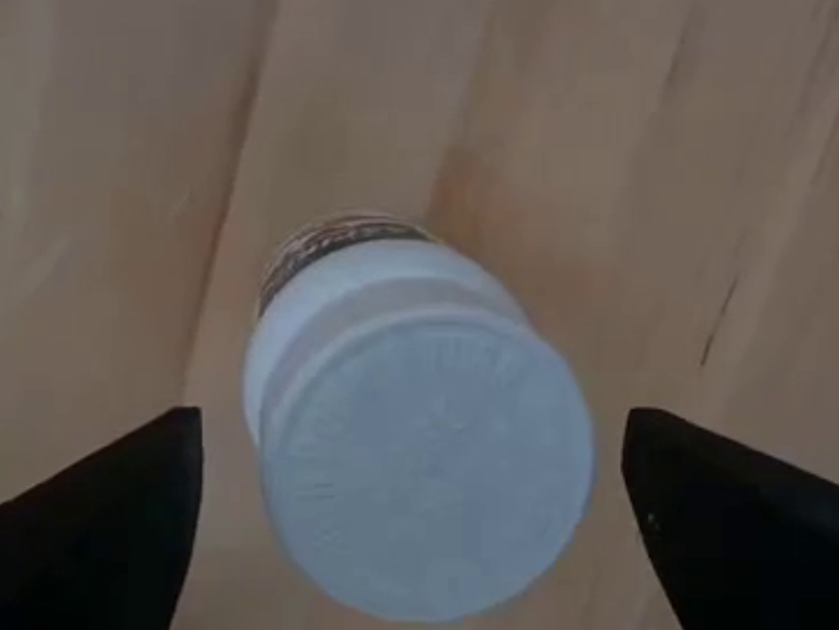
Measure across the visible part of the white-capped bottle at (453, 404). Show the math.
Physical size ≈ 4.1 cm
Opposite edges: (256, 454), (572, 375)
Size in the image = sqrt((572 - 256)^2 + (454 - 375)^2) = 326 px
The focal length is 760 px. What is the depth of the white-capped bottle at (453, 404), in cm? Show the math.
Distance from the camera = focal length * physical size / size in the image = 760 * 4.1 / 326 = 9.6 cm
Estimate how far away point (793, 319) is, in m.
0.203
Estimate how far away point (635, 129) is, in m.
0.186
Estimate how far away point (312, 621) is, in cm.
21.0
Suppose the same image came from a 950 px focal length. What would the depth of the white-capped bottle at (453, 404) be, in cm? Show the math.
Distance from the camera = focal length * physical size / size in the image = 950 * 4.1 / 326 = 11.9 cm
